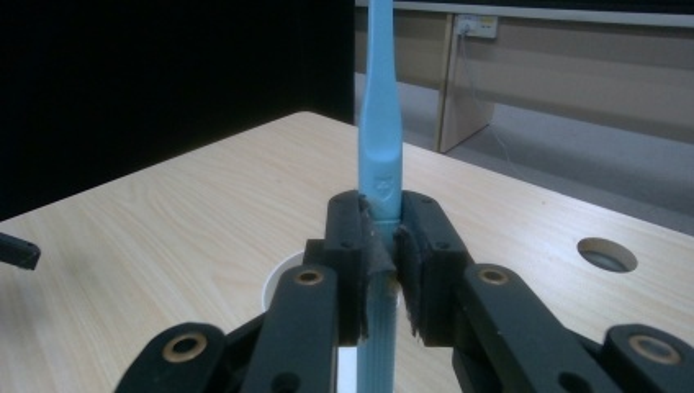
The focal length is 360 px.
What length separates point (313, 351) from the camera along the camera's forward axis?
0.052m

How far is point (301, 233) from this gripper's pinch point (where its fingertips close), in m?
0.274

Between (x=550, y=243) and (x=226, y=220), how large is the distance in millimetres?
342

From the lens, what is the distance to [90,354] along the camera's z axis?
10.61 inches

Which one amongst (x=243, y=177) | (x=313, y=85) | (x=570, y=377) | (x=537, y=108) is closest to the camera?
(x=570, y=377)

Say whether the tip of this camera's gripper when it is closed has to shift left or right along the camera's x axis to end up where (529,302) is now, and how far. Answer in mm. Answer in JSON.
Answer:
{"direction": "right", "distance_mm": 23}

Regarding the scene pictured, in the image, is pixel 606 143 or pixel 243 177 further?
pixel 606 143

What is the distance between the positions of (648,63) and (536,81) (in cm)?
33.8

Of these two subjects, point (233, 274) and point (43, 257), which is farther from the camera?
point (43, 257)

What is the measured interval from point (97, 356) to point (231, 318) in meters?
0.100

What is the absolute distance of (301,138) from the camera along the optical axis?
0.570m

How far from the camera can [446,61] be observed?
1.573m

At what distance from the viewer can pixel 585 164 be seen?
1.755 m

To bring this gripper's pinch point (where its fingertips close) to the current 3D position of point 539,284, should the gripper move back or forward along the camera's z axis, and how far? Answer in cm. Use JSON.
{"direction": "forward", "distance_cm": 19.7}

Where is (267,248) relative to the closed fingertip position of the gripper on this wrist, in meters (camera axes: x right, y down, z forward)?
(-0.089, 0.046, 0.249)

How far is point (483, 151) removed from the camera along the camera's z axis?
1.989 meters

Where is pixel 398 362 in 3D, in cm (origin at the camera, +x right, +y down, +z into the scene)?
(3.8, 12.0, 25.5)

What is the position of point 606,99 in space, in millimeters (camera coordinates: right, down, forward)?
(920, -343, 1248)

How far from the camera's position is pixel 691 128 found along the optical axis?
1132mm

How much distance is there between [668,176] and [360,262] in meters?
2.094

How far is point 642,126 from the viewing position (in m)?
1.213

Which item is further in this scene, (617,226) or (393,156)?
(617,226)

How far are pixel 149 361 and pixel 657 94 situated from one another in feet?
5.104

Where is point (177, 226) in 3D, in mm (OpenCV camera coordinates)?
(-188, 34, 395)

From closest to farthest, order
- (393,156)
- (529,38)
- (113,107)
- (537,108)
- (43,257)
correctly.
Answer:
1. (393,156)
2. (43,257)
3. (113,107)
4. (529,38)
5. (537,108)

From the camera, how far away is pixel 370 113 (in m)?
0.094

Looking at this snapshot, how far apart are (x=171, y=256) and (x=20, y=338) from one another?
0.406 feet
